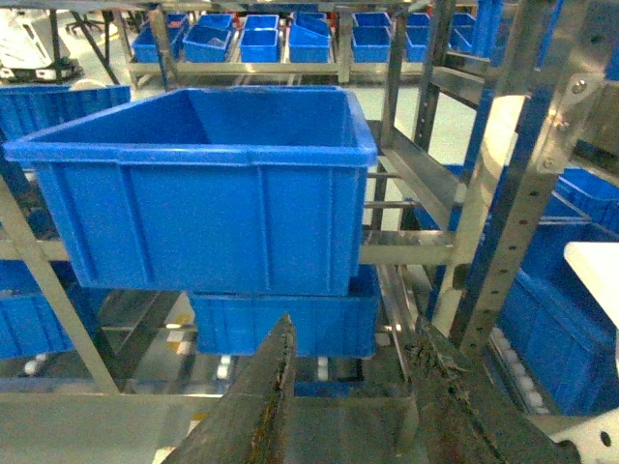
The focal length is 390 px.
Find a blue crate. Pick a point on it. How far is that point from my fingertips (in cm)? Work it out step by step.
Where the fingertips would meet: at (352, 328), depth ~ 10.1 cm
Blue crate: at (164, 236), depth ~ 40.1 cm
Ahead = object depth - fingertip depth = 40.1 - 10.1 = 30.0 cm
Right of the fingertips ~ -16.7 cm
Down from the fingertips ~ -2.7 cm
Straight-line distance = sqrt(ahead**2 + right**2 + down**2) = sqrt(30.0**2 + (-16.7)**2 + (-2.7)**2) = 34.4 cm
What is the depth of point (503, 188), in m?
0.596
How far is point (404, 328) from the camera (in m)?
1.012
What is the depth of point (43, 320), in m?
0.863
